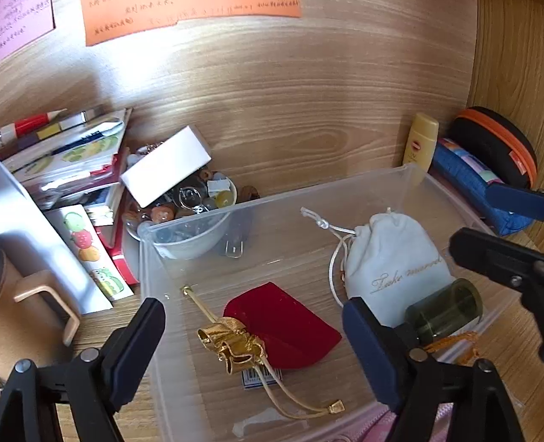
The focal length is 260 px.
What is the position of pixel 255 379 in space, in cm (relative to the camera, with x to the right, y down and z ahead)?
(-1.0, 10.7, 15.3)

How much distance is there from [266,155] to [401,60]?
223 mm

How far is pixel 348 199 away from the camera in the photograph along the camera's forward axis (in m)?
0.23

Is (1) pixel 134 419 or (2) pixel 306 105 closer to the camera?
(1) pixel 134 419

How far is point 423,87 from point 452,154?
4.08 inches

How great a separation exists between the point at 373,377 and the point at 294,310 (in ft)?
0.40

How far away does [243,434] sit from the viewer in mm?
131

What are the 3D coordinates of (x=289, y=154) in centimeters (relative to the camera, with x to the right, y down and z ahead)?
(2.1, -8.0, 30.5)

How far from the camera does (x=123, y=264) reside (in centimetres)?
19.0

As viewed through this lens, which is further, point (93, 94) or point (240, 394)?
point (93, 94)

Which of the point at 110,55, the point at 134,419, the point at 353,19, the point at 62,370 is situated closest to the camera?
the point at 62,370

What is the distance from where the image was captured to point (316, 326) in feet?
0.60

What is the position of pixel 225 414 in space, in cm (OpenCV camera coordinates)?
(-3.0, 13.3, 14.2)

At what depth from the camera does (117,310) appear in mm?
201

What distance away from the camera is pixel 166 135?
0.803ft

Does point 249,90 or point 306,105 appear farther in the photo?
point 306,105

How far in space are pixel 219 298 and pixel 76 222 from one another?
0.440ft

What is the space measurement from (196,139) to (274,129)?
0.12 m

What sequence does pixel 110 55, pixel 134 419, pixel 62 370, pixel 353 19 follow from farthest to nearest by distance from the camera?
pixel 353 19, pixel 110 55, pixel 134 419, pixel 62 370

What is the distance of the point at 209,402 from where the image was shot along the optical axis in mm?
148

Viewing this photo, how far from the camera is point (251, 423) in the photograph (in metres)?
0.14

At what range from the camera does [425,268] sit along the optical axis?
17.8cm

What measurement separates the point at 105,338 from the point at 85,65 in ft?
0.83
